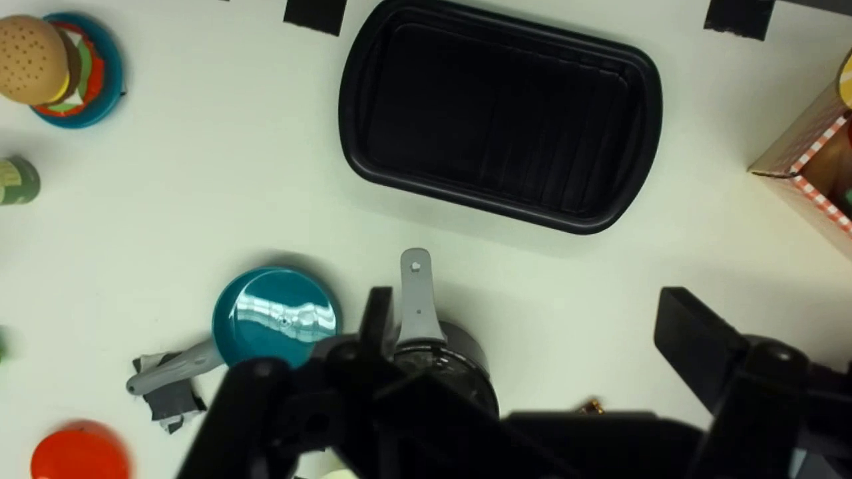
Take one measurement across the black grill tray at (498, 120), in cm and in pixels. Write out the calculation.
Actual size ≈ 25.9 cm
Opposite edges: (343, 74), (656, 153)
Size in pixels = √((656 - 343)² + (153 - 74)²) = 323 px
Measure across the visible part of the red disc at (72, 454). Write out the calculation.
Actual size ≈ 8.5 cm
Opposite edges: (33, 454), (123, 454)
Size in pixels = 123 - 33 = 90 px
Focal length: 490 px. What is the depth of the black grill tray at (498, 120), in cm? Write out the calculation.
Depth = focal length × actual size / size in pixels = 490 × 25.9 / 323 = 39.3 cm
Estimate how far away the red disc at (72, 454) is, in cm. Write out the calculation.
Depth = focal length × actual size / size in pixels = 490 × 8.5 / 90 = 46.3 cm
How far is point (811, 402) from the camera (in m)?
0.109
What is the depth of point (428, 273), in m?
0.364
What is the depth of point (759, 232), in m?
0.418
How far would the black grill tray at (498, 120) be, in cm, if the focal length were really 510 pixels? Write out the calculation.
Depth = focal length × actual size / size in pixels = 510 × 25.9 / 323 = 40.9 cm
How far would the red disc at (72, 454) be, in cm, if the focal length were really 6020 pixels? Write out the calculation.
Depth = focal length × actual size / size in pixels = 6020 × 8.5 / 90 = 568.6 cm
